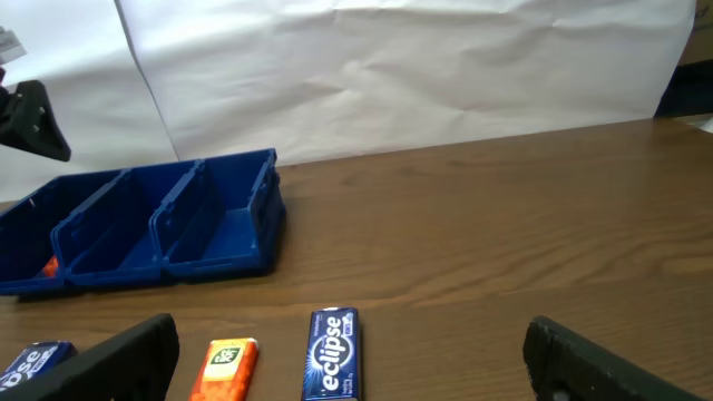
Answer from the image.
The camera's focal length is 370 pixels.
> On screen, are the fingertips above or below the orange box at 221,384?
above
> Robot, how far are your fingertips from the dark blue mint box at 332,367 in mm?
179 mm
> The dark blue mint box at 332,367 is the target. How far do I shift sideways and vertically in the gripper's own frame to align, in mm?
left by 18 mm, down by 149 mm
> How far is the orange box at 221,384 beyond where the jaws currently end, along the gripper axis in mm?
94 mm
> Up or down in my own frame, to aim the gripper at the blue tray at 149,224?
down
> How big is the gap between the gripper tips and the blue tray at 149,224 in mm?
318 mm
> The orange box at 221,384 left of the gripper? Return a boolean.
true
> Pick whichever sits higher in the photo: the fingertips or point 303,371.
the fingertips
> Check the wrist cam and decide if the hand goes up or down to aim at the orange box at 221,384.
down
